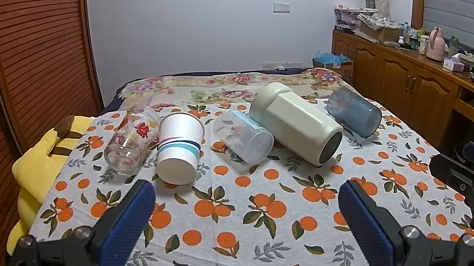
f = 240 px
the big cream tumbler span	15.0 centimeters
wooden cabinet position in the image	(404, 76)
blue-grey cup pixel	(356, 111)
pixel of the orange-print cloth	(250, 245)
